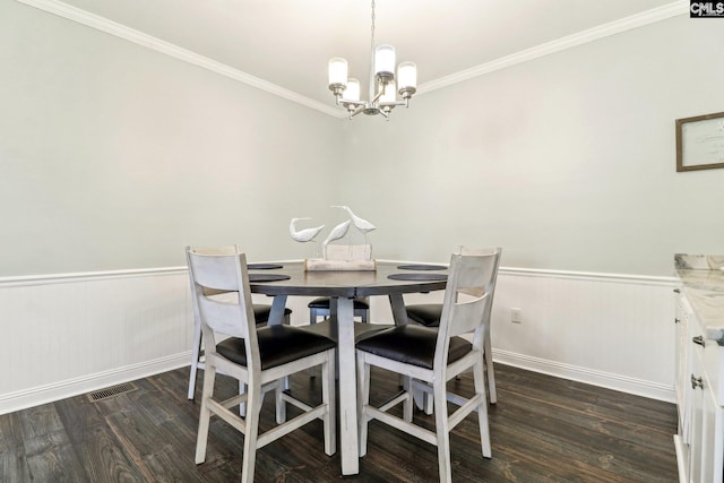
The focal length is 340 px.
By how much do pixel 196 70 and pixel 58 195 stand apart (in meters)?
1.41

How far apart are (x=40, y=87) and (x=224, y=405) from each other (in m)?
2.26

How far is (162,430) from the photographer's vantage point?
1773 mm

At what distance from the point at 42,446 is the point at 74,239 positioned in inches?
47.8

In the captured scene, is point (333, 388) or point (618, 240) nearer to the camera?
point (333, 388)

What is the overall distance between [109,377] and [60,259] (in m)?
0.86

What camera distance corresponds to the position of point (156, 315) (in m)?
2.58

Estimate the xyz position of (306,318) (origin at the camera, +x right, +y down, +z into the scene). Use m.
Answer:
(-0.60, 0.83, 3.65)

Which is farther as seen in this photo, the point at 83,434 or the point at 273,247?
the point at 273,247

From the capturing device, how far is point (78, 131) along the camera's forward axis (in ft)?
7.32

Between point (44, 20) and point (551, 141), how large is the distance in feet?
11.5

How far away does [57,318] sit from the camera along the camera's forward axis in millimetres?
2152

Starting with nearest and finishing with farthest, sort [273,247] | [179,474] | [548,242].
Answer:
[179,474] < [548,242] < [273,247]

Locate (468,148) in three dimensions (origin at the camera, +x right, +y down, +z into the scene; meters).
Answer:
(0.95, -0.82, 2.99)

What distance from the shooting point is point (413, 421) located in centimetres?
185

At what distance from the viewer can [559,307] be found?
252 cm

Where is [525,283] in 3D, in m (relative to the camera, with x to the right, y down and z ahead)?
(1.29, 0.33, 2.68)

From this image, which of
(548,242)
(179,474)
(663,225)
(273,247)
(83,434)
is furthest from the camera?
(273,247)

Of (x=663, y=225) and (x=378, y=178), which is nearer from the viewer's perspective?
(x=663, y=225)

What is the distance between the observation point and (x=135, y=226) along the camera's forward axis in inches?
97.7

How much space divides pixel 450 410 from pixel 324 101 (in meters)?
3.18

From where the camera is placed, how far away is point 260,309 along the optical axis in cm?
230

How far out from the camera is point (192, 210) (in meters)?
2.79
